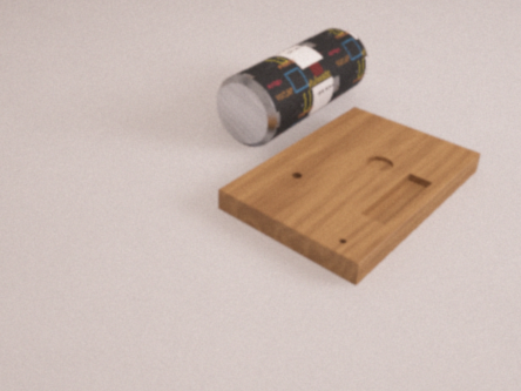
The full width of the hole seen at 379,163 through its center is 1.7 centimeters.
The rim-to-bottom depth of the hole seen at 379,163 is 0.3 centimeters.
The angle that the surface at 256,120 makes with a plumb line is 0°.
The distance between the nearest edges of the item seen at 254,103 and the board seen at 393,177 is 1.4 centimeters.
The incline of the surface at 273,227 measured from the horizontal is 89°.
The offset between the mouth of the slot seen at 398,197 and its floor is 0.5 centimeters.
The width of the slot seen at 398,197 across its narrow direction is 1.6 centimeters.
